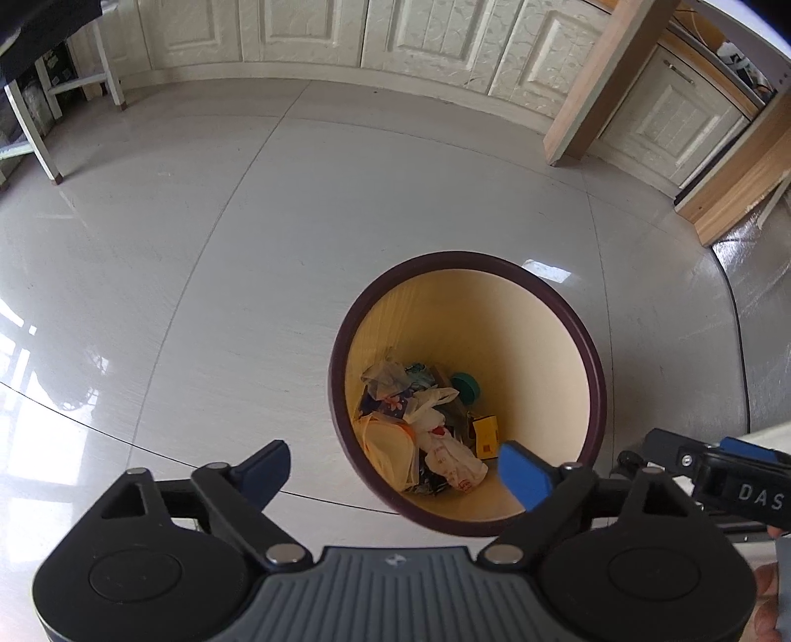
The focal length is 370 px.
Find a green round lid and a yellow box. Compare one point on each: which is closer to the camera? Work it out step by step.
Green round lid: pixel (467, 385), depth ≈ 52.0 cm
Yellow box: pixel (485, 435), depth ≈ 45.8 cm
Comparison: 45.8 < 52.0
Closer: yellow box
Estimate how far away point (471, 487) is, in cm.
42.5
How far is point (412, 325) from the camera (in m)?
0.43
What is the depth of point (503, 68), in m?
0.69
